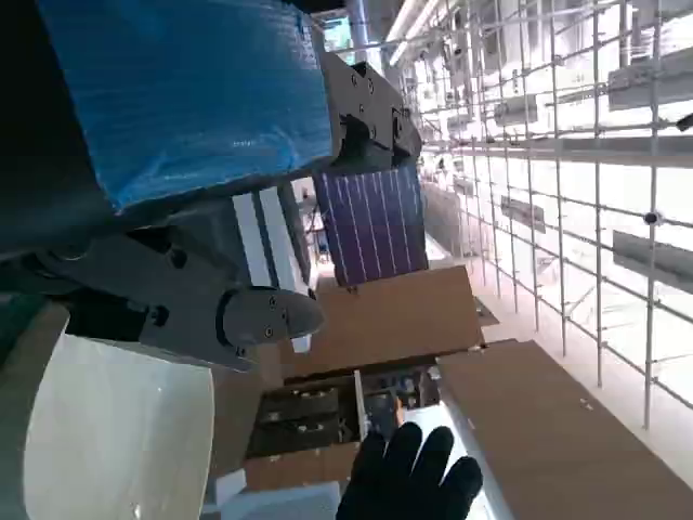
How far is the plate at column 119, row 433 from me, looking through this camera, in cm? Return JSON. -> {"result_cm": 36.3}
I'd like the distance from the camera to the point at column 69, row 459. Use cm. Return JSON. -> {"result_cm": 29.8}
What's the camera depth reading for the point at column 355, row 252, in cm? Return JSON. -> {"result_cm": 161.0}
